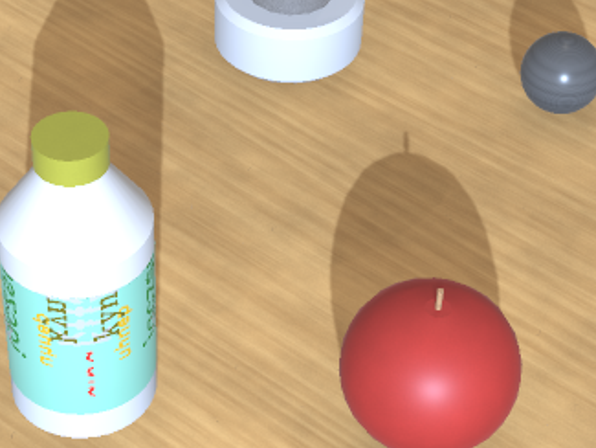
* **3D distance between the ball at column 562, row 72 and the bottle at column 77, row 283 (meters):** 0.319
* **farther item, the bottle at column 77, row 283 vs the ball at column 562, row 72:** ball
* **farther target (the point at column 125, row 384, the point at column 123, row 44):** point at column 123, row 44
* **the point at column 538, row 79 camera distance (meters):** 0.894
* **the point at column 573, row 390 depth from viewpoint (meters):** 0.774
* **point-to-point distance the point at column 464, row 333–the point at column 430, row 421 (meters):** 0.038
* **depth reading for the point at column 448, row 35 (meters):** 0.965
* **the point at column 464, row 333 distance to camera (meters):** 0.702
